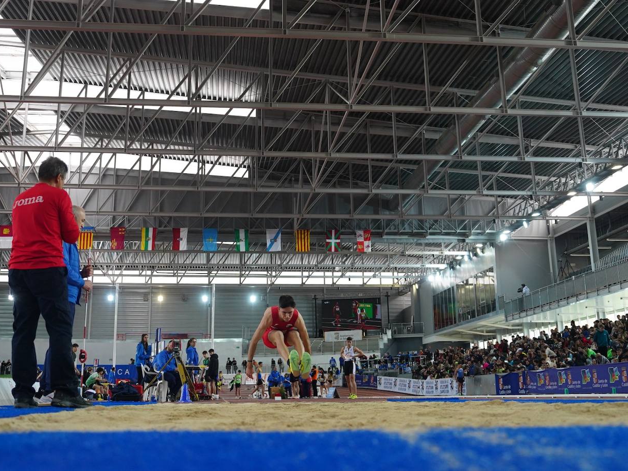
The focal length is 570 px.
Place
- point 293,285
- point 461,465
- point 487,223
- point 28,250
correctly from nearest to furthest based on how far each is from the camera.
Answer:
point 461,465 → point 28,250 → point 487,223 → point 293,285

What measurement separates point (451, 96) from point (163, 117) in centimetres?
1208

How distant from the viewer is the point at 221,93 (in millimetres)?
23531

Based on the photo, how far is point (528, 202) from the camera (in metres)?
32.5

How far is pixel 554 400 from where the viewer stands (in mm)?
7394

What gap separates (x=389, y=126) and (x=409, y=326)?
31007 mm

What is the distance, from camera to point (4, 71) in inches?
907

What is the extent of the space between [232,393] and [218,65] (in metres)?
25.5

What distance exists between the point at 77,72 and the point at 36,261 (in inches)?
812

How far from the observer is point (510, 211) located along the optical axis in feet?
114

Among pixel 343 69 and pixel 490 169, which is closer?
pixel 343 69

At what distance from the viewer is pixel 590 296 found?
28437 mm

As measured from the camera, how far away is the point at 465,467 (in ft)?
4.28

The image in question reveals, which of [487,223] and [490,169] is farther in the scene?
[487,223]

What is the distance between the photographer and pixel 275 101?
58.9ft

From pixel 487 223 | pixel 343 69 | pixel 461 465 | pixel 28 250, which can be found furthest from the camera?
pixel 487 223

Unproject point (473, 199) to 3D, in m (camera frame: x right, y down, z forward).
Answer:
(9.75, -2.21, 35.50)

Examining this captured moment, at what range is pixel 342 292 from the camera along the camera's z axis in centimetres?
5465

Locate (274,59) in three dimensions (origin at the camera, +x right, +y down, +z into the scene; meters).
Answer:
(-1.41, -6.26, 20.47)

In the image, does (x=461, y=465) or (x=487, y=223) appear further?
(x=487, y=223)

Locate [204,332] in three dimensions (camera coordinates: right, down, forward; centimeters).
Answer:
(-962, 855, 5026)

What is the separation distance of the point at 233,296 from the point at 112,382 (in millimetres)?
27797

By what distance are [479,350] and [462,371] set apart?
8.39 metres
